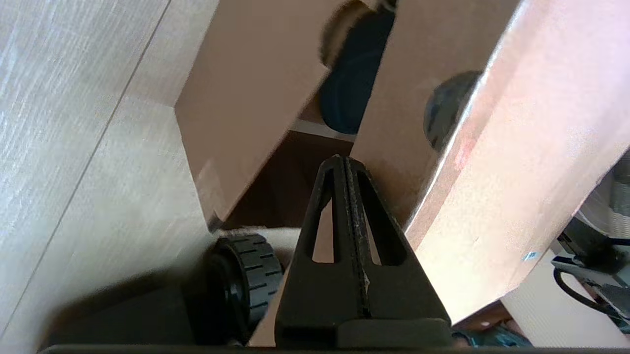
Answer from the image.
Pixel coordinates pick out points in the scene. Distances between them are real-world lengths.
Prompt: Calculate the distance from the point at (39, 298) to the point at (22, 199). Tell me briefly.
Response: 8in or so.

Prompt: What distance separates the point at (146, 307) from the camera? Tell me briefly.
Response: Close to 17in.

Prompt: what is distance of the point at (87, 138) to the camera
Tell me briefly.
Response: Maybe 10in.

